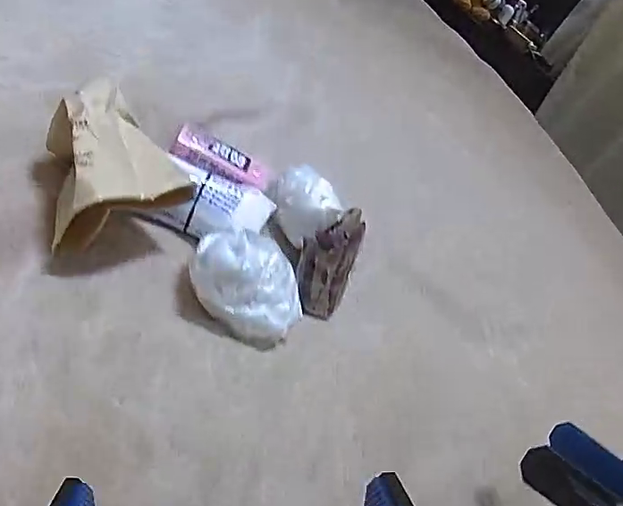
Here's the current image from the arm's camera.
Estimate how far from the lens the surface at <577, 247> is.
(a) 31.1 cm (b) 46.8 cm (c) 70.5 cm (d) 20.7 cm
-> c
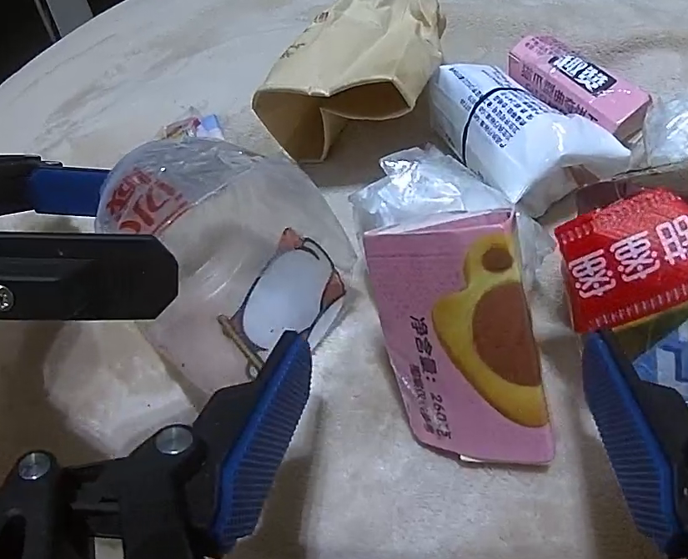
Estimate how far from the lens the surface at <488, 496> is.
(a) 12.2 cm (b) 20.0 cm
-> a
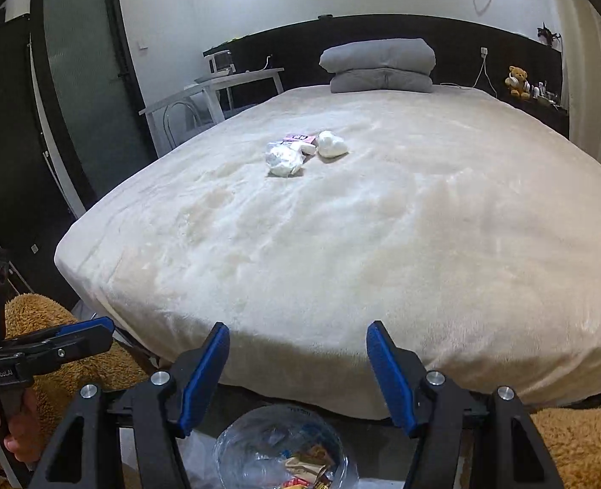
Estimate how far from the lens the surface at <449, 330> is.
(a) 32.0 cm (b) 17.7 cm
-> b
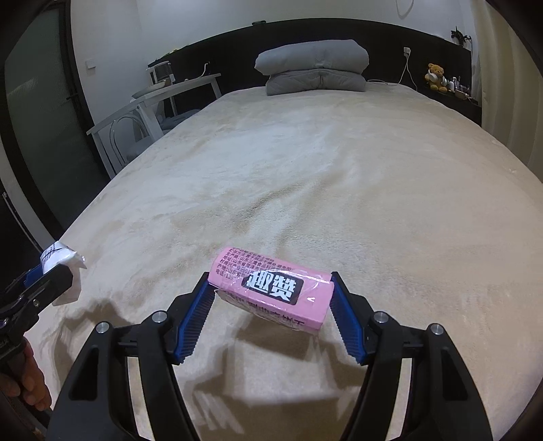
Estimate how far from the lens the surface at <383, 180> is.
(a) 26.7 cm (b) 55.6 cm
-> a
